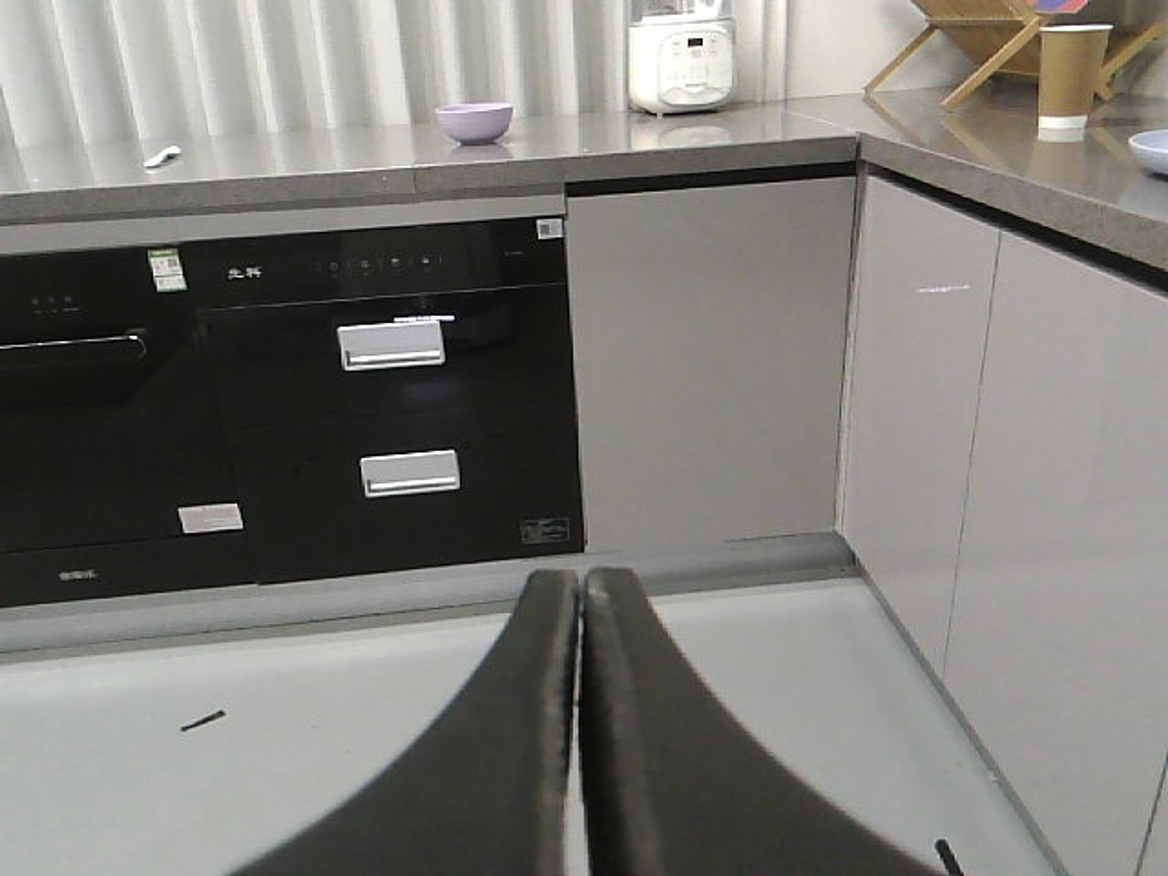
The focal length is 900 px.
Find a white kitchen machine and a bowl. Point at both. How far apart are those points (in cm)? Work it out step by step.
White kitchen machine: pixel (679, 62), depth ≈ 173.0 cm
Bowl: pixel (477, 123), depth ≈ 150.0 cm
Offset in the image plane ≈ 40.4 cm
Depth offset = 173.0 - 150.0 = 23.0 cm
Straight-line distance = √(offset in the image plane² + depth offset²) = √(40.4² + 23.0²) = 46.5 cm
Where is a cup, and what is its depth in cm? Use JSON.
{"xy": [1075, 77], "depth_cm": 124.7}
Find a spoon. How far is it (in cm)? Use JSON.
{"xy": [161, 159], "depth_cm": 152.5}
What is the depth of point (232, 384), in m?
1.477
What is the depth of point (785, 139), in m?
1.403
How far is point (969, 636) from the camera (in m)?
1.209
